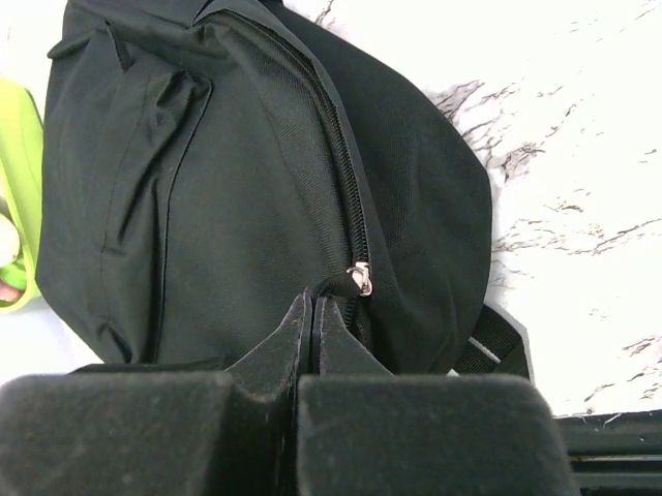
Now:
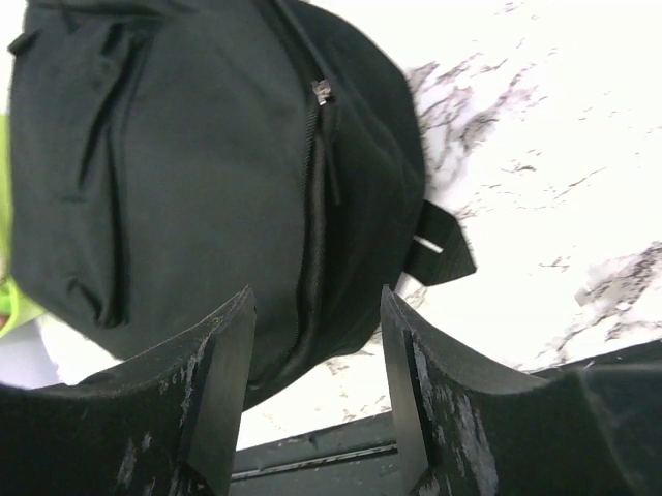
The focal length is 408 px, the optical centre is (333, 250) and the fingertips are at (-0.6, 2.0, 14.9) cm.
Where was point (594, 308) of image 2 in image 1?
[631, 363]
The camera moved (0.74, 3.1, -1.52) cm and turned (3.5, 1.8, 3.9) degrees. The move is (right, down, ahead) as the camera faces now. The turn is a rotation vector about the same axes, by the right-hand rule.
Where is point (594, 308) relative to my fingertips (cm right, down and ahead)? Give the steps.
Match in image 1: (631, 363)
Lens distortion: small
With the camera's turn undone = (631, 363) rotated by (-3.5, -1.8, -3.9) degrees = (624, 367)
Parallax in y = 367 - 308 = 59 px
Pixels from centre = 367 - 250 = 117 px
Depth = (focal length * move down - pixels from centre * move ahead) / parallax = (408 * 3.1 - 117 * (-1.52)) / 59 = (1264.8 - (-177.84)) / 59 = 1442.64 / 59 = 24.5 cm
Right of the camera ~ 15.9 cm
Down from the camera ~ 3.5 cm
Offset = (right, down, depth) - fingertips = (15.9, 3.5, 24.5) - (-0.6, 2.0, 14.9) = (16.5, 1.5, 9.6) cm
Would closing now pinch that exact spot? no
